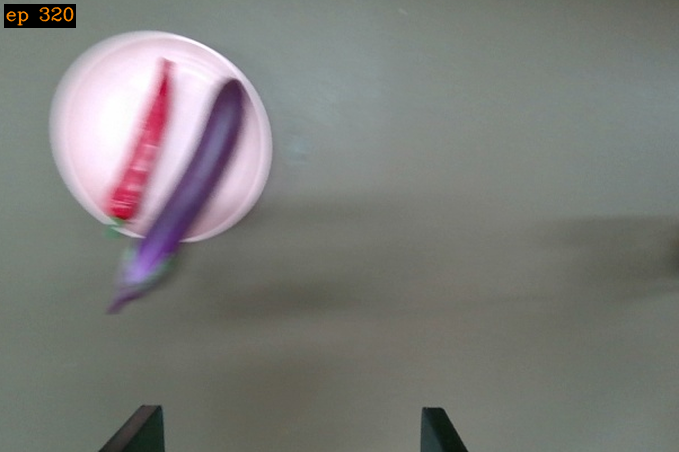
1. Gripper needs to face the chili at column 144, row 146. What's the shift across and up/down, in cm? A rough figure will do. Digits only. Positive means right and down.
(-16, -14)
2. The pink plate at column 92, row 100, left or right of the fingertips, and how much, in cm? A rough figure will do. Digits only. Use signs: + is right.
-21
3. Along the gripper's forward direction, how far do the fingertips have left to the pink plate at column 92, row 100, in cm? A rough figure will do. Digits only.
27
